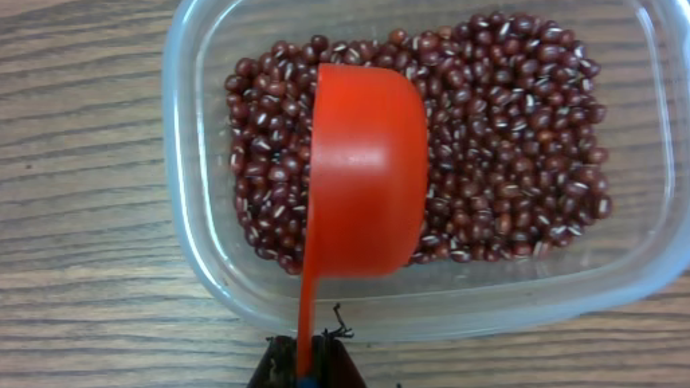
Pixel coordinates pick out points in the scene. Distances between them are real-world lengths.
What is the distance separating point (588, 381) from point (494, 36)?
6.22 inches

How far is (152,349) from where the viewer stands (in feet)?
0.597

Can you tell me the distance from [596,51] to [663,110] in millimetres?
42

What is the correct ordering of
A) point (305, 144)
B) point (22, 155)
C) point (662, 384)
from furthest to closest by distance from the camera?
point (662, 384)
point (22, 155)
point (305, 144)

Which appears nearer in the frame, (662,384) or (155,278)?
(155,278)

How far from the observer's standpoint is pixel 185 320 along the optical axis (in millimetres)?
184

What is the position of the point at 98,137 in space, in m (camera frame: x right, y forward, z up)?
(-0.108, 0.184, 0.025)

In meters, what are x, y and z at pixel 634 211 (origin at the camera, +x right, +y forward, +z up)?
(0.133, 0.207, -0.008)

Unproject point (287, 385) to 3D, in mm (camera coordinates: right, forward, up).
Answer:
(-9, 69, -31)

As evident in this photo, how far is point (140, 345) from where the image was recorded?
18.2 centimetres

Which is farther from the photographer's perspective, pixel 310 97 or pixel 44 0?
pixel 44 0

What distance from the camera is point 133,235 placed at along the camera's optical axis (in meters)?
0.184

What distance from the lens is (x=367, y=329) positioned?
184mm

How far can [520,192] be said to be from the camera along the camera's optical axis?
167mm

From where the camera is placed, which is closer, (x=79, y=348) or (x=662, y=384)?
(x=79, y=348)

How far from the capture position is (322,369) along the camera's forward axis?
0.076 meters

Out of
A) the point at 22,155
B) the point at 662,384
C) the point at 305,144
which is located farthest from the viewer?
the point at 662,384

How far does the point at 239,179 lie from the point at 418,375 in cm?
11.7

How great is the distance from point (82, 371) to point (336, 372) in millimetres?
160

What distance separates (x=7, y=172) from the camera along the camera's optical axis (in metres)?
0.179

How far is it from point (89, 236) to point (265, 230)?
0.275 ft

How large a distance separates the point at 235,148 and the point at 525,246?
11.1cm

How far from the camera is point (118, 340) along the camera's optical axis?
18.1 centimetres
